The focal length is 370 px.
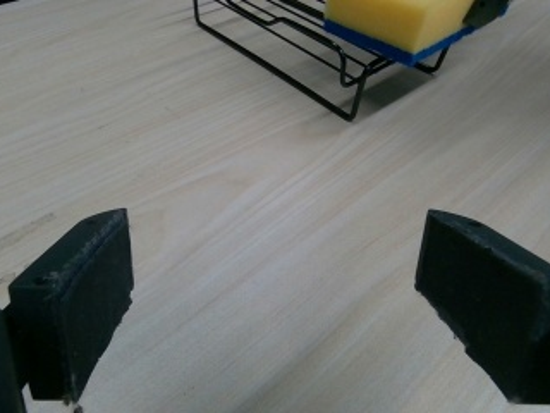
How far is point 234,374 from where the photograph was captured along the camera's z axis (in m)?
0.160

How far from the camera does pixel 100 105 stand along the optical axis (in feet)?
0.875

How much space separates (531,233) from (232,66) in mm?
240

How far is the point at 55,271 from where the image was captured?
65 mm

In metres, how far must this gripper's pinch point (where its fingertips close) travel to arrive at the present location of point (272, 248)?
0.090

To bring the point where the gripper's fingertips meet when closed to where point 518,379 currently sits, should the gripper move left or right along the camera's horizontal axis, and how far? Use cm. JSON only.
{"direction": "right", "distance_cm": 4.5}

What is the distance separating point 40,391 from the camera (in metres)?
0.065

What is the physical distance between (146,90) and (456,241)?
10.21 inches

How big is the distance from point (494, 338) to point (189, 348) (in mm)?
124

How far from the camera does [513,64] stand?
0.339 m

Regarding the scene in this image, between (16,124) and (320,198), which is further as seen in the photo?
(16,124)

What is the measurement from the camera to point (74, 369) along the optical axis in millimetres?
65

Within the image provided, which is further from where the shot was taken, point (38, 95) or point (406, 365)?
point (38, 95)

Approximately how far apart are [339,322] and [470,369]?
2.29 inches

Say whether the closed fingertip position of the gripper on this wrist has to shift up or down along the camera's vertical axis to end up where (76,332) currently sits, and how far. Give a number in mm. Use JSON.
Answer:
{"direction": "down", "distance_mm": 17}

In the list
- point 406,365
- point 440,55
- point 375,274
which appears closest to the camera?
point 406,365

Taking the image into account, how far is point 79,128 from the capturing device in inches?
9.84

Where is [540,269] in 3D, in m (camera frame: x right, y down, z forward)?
(0.049, 0.012, 0.073)

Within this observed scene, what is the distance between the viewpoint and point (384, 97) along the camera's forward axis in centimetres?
29.6

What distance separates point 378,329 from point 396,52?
0.150m

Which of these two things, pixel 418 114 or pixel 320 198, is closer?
pixel 320 198

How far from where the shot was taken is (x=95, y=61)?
0.995 feet

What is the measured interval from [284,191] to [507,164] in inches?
5.92

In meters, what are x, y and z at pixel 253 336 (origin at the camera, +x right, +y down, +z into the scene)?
(-0.010, 0.060, 0.171)

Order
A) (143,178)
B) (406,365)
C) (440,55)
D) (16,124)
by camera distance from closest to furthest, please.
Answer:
(406,365) → (143,178) → (16,124) → (440,55)

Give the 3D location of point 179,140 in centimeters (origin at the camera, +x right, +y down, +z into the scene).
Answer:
(-6.5, -4.5, 24.9)

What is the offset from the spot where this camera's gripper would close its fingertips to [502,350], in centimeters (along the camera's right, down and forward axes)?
(4.5, 2.2, -3.6)
